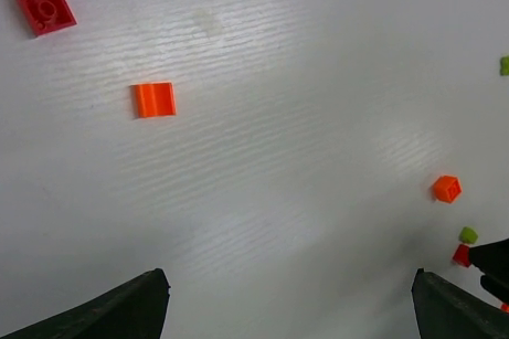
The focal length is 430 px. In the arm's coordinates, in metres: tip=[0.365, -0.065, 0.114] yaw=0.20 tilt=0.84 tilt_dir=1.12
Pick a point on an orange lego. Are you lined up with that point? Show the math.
Orange lego: pixel (155, 99)
Where the gripper would land, going straight down: (183, 223)
Error right in the image ≈ -0.012 m
Error up in the image ≈ 0.065 m
Image right, in the arm's axes = (cos(yaw), sin(yaw)) = (cos(0.20), sin(0.20)) = (0.980, 0.199)
Image up, in the arm's axes = (-sin(yaw), cos(yaw)) = (-0.199, 0.980)
Move = error right · image right + error up · image up = -0.012 · (0.980, 0.199) + 0.065 · (-0.199, 0.980) = (-0.025, 0.061) m
Goal = tip + move = (0.365, -0.065) + (-0.025, 0.061) = (0.340, -0.004) m
Distance to move = √((-0.025)² + 0.061²) = 0.066 m
Lined up (within 0.02 m)? 0.066 ≥ 0.02, so no
